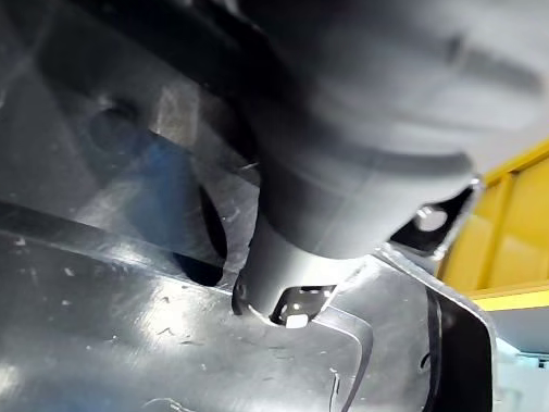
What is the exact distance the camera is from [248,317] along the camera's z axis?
0.392ft

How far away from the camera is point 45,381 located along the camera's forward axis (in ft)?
0.323

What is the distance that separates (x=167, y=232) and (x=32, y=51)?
5.6cm

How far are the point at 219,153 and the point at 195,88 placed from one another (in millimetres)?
19

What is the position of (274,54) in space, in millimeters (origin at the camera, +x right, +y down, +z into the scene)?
(0, -28, 61)

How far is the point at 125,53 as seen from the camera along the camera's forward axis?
8.4cm

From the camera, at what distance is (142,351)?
10.8 cm

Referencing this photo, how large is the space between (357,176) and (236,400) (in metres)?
0.110

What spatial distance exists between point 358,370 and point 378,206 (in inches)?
4.64

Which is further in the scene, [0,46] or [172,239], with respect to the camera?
[172,239]

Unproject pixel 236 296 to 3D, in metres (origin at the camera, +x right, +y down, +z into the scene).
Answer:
(-0.013, 0.031, 0.110)

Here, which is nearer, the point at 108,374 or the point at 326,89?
the point at 326,89

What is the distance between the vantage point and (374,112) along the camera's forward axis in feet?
0.166

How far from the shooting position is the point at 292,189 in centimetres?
6.4

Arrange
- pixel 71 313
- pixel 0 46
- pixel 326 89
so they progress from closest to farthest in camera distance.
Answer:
pixel 326 89 < pixel 0 46 < pixel 71 313

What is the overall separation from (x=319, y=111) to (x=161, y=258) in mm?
73

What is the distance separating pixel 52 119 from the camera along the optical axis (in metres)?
0.080

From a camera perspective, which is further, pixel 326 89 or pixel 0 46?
pixel 0 46

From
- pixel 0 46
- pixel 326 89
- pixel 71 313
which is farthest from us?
pixel 71 313

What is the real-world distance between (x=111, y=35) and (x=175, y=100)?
2.1 cm

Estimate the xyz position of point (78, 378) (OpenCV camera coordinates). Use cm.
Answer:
(-6.4, 5.6, 10.2)

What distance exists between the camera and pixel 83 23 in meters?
0.079

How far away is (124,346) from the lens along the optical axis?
106 millimetres
